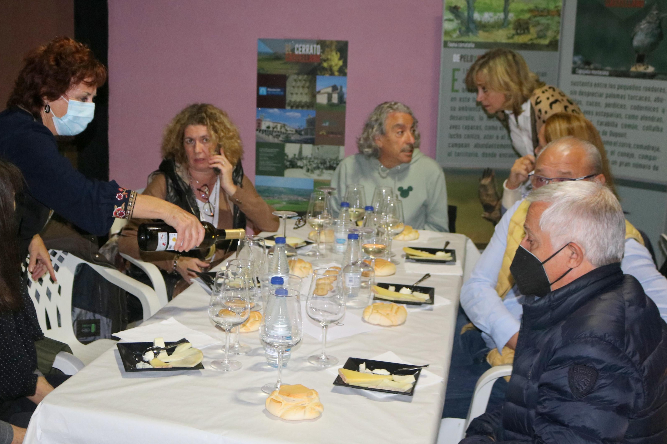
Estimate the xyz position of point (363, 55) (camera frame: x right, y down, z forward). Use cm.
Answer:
(22, -125, 514)

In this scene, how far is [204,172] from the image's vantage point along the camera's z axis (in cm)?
363

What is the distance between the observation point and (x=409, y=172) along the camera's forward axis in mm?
4166

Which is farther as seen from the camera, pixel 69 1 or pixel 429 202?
pixel 69 1

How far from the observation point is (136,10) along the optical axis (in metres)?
5.22

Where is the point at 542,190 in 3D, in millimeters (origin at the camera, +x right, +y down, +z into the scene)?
(542, -83, 1813)

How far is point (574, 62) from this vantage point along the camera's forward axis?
486 cm

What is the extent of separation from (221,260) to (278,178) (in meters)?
2.03

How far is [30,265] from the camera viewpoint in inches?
111

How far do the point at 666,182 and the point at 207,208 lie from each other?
10.4 feet

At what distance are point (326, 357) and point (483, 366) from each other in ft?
3.34

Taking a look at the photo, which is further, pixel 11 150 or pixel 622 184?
pixel 622 184

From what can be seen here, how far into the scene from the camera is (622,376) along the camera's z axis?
4.81 feet

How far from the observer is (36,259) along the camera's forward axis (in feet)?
9.27

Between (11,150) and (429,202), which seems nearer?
(11,150)

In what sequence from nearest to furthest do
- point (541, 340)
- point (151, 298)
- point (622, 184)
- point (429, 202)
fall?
point (541, 340) → point (151, 298) → point (429, 202) → point (622, 184)

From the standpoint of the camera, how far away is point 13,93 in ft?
8.68

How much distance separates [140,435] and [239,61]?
4.04 metres

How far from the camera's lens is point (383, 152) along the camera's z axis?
4205 millimetres

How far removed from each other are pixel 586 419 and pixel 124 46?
15.6 ft

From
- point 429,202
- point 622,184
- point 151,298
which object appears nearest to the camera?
point 151,298

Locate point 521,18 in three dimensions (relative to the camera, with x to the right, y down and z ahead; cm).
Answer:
(131, -142, 485)

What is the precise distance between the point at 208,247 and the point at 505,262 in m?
1.22
